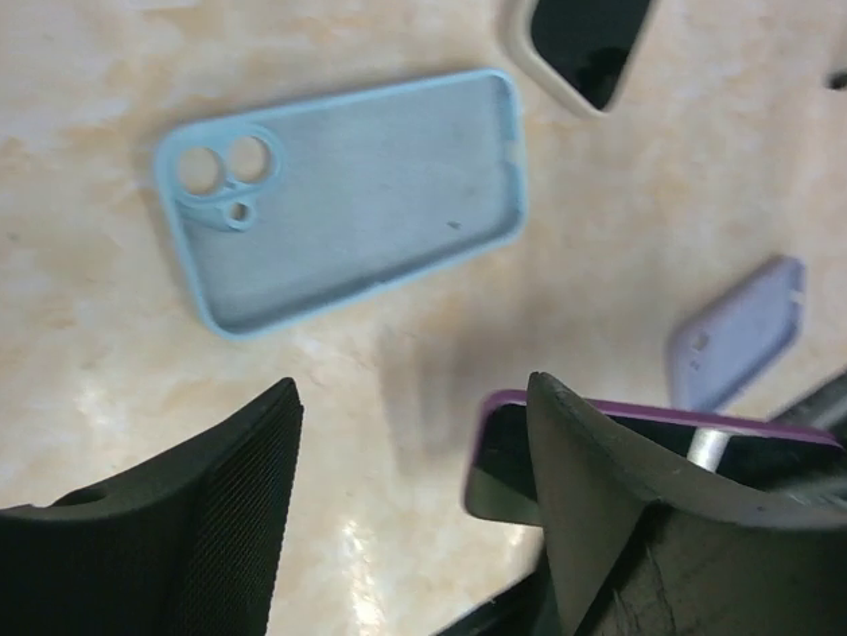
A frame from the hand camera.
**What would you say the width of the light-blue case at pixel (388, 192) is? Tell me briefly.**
About 7.8 centimeters, judging by the image.

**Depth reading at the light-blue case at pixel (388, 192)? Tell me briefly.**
Depth: 23.9 centimeters.

